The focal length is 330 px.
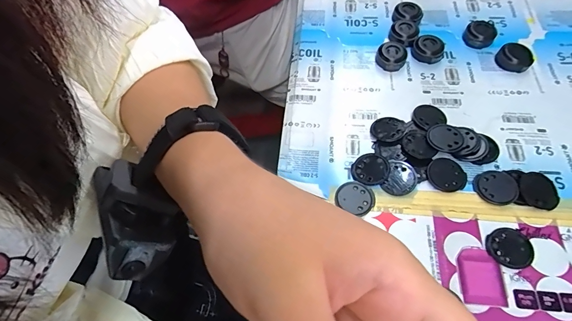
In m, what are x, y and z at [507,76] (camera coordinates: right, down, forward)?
(0.213, -0.082, 0.322)

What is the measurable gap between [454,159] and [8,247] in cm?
29.7

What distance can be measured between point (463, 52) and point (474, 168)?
5.47 inches

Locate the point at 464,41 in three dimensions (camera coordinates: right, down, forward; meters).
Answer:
(0.186, -0.124, 0.347)

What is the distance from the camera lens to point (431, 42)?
332 millimetres

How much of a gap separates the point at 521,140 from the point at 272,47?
507mm

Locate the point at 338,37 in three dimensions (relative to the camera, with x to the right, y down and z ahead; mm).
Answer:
(57, -134, 364)

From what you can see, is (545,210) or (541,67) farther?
(541,67)

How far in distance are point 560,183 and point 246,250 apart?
280 mm

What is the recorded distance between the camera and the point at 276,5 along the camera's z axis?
2.185 feet

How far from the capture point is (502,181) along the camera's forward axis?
0.267 metres

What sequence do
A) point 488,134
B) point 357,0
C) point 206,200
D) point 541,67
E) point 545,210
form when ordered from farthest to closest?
1. point 357,0
2. point 541,67
3. point 488,134
4. point 545,210
5. point 206,200

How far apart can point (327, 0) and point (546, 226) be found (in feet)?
1.037

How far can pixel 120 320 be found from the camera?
0.252 meters

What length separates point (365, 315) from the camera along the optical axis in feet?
0.350

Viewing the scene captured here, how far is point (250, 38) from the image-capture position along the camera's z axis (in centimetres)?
67.5

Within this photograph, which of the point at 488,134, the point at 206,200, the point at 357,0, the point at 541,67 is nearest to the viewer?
the point at 206,200

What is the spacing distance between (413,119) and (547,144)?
0.362ft

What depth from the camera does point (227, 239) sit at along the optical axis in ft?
0.351

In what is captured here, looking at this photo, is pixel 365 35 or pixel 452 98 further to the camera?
pixel 365 35

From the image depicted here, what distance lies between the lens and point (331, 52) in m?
0.352

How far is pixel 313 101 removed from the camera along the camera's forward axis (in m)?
0.322

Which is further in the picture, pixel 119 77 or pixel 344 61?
pixel 344 61
